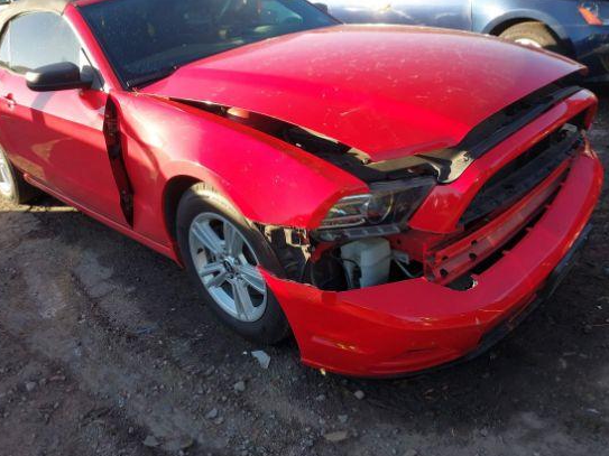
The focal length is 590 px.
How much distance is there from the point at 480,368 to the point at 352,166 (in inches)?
40.3

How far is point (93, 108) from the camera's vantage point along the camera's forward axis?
2.97 m

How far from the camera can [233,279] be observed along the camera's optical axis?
2.70 meters

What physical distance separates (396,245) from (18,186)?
11.3ft

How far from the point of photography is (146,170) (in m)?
2.79

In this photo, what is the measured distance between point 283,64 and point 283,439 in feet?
5.32

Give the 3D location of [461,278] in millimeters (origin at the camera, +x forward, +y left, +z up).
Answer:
(2185, -579, -186)

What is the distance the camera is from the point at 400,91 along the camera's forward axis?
228 centimetres

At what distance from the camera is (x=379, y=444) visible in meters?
2.20

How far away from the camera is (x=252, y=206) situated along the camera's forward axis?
2191 mm

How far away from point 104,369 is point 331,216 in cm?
141

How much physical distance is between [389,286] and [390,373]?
14.1 inches

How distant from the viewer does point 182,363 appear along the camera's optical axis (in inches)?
107

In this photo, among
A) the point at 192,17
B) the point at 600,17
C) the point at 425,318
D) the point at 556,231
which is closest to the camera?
the point at 425,318

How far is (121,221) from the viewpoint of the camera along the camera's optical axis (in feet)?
10.7

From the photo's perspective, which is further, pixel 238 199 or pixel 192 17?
pixel 192 17

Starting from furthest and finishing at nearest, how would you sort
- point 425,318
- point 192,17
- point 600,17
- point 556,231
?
point 600,17, point 192,17, point 556,231, point 425,318

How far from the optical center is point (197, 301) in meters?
3.14

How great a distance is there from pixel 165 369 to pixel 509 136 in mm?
1791

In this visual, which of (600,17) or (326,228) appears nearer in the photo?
(326,228)

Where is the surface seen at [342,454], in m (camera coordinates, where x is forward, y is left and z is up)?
(2.18, -0.14, -0.83)

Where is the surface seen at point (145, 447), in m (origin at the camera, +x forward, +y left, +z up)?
(2.30, 0.62, -0.86)

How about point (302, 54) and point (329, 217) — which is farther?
point (302, 54)
